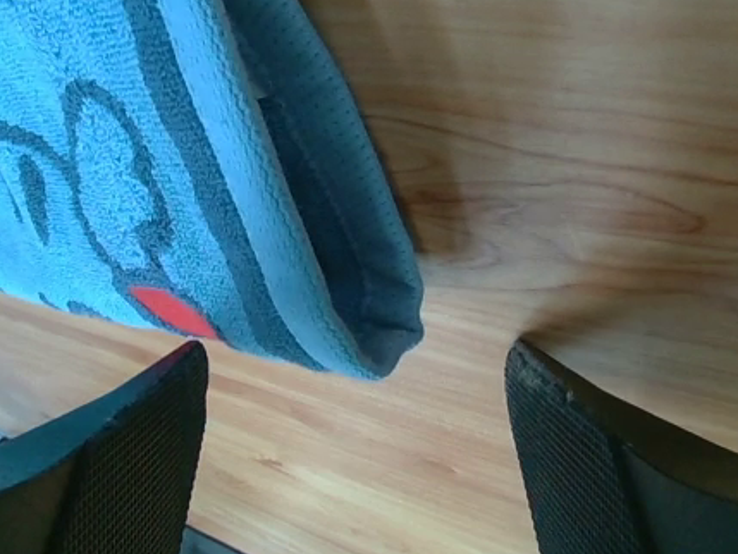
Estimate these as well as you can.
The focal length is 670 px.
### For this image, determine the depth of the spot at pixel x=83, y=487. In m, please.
Roughly 0.082 meters.

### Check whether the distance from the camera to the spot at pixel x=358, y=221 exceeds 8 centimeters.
Yep

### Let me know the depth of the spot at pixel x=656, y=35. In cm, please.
Roughly 8.5 centimeters from the viewpoint.

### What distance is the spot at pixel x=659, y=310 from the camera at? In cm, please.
I'd estimate 11.9 centimeters.

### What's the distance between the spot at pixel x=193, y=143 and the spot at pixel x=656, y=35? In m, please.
Approximately 0.075 meters.

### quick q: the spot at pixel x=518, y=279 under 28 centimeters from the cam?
Yep

